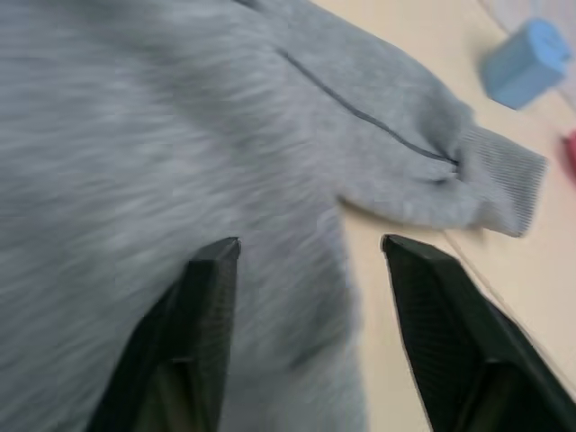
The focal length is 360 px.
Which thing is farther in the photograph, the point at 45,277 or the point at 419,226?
the point at 419,226

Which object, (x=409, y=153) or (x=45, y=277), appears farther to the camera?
(x=409, y=153)

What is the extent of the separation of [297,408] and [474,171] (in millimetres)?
170

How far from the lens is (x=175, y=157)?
102 millimetres

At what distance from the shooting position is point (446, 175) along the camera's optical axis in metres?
0.20

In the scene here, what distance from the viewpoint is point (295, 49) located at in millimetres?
179

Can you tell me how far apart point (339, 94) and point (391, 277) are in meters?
0.12

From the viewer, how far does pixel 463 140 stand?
0.21 m

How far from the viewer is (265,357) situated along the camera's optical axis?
10.2cm

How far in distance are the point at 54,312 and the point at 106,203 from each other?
27mm

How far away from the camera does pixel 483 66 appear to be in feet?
1.12

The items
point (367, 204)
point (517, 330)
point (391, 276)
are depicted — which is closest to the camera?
point (517, 330)

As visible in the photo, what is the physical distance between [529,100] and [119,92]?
35.8cm

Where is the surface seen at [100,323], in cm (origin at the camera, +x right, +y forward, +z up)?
(-4.2, 8.0, -2.5)

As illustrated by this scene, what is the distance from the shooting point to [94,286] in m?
0.08

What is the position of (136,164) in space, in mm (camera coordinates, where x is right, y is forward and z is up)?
(-40, 95, 14)

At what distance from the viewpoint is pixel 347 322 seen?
0.369 ft

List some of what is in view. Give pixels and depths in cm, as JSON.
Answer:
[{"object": "sleeve cuff", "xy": [504, 193], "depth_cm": 21.1}]
